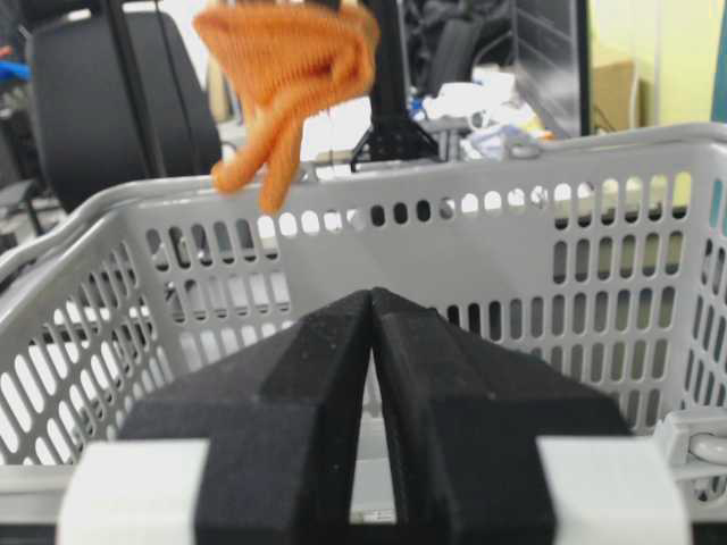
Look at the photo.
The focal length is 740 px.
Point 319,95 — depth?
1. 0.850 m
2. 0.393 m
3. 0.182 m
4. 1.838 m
2. 0.393 m
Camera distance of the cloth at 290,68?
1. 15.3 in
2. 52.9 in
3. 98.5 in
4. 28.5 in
1. 15.3 in
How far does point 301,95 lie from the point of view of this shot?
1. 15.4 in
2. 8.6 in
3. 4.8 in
1. 15.4 in
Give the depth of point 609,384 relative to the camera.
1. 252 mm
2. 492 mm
2. 492 mm
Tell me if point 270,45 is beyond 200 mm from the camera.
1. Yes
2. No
1. Yes
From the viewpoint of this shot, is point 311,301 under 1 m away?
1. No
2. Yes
2. Yes
